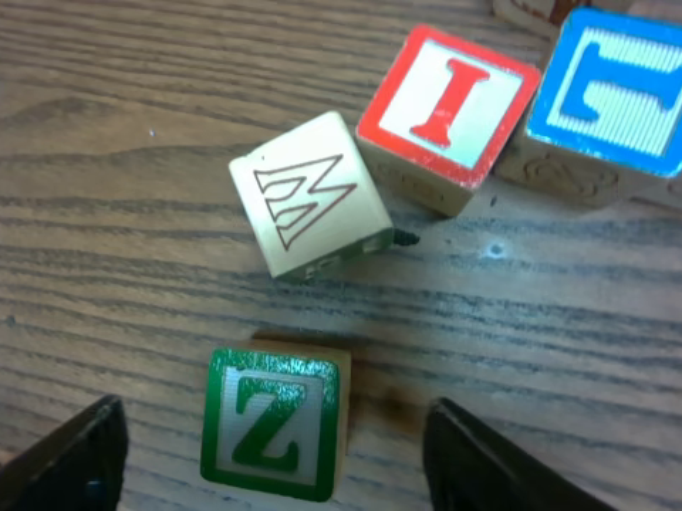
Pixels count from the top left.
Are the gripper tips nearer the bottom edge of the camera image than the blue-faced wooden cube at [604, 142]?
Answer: yes
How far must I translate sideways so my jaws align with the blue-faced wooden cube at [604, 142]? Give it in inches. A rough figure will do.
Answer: right by 3 inches
